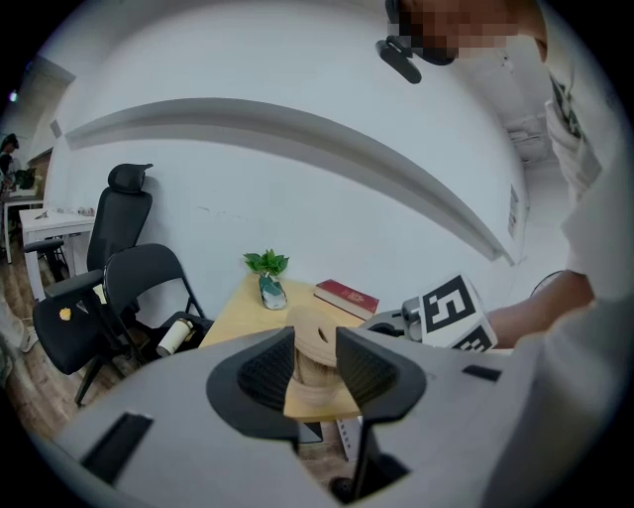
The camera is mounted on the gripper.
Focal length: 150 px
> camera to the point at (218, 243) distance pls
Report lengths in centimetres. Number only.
68.0
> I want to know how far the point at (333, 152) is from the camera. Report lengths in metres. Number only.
0.684
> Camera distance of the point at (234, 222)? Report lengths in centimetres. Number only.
67.5
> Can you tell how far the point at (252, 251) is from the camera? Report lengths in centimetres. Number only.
71.7
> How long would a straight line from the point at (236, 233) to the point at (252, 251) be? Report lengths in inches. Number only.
4.7
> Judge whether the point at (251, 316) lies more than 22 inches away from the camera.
no
